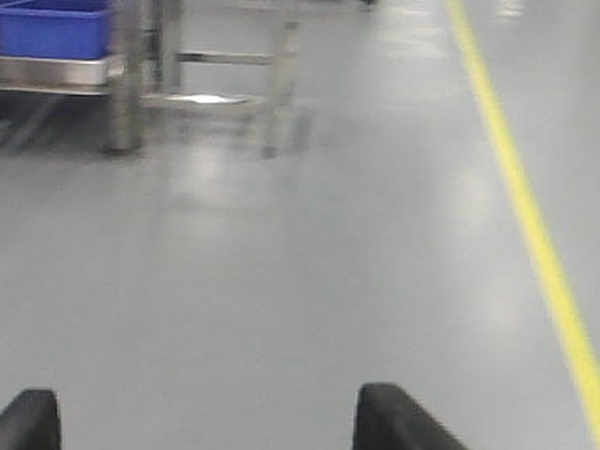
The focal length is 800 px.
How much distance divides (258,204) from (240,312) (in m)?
0.62

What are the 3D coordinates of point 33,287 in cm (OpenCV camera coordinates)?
(-68.3, 16.2, 200.9)

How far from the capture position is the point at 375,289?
6.357 feet

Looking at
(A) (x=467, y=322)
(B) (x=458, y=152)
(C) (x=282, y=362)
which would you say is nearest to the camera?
(C) (x=282, y=362)

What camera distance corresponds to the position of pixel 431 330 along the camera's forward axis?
71.32 inches

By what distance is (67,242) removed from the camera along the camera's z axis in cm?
223.2

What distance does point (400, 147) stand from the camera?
2976mm

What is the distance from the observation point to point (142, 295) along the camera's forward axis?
2.00 metres

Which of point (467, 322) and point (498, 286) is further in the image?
point (498, 286)

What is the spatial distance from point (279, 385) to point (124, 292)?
1.988 feet

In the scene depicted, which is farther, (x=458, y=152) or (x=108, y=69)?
(x=458, y=152)

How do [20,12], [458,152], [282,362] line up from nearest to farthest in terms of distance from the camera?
[282,362] → [20,12] → [458,152]

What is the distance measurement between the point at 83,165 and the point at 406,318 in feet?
4.50

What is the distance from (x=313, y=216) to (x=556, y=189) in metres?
0.82

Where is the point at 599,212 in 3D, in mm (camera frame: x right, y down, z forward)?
(900, -36, 2576)

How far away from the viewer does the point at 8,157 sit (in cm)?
273.9

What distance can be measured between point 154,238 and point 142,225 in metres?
0.08

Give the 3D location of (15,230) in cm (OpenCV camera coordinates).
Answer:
(-82.7, 1.6, 227.8)

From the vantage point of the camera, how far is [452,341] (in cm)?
177.7

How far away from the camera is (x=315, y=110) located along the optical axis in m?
3.30

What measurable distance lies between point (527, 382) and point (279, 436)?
53.9 centimetres

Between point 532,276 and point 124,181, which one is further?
point 124,181

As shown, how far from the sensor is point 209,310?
6.436ft
